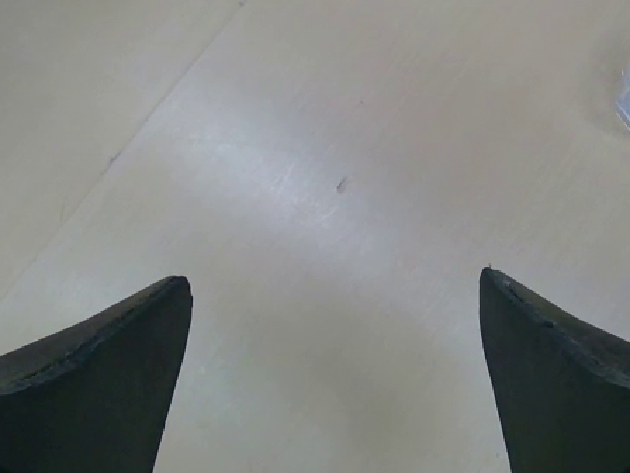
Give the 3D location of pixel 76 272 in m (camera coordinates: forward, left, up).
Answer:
(0.375, 0.156, -0.023)

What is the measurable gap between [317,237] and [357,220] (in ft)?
0.09

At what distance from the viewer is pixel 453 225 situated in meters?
0.33

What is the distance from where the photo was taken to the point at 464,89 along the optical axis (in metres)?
0.35

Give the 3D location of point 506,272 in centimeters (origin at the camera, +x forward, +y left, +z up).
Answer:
(32.3, -11.4, -2.1)

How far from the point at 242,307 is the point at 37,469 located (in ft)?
0.88

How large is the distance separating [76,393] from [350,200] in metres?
0.27

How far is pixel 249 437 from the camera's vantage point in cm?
33.6

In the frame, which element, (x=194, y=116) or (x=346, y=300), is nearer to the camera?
(x=346, y=300)

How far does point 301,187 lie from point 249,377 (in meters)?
0.12

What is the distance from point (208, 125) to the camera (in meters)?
0.38

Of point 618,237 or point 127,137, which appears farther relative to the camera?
point 127,137

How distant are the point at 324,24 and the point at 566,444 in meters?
0.34

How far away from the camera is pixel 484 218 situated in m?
0.33

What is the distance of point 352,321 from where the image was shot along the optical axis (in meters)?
0.34

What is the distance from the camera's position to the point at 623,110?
32.5 cm

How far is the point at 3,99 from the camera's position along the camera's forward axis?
16.10 inches

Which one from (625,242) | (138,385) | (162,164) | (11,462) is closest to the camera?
(11,462)

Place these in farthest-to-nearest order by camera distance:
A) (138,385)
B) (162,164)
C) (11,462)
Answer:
1. (162,164)
2. (138,385)
3. (11,462)

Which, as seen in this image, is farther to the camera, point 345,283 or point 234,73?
point 234,73

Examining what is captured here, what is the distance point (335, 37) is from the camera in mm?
369

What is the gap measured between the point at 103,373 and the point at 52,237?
315mm

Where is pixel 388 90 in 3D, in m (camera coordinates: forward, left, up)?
(0.356, -0.048, 0.095)
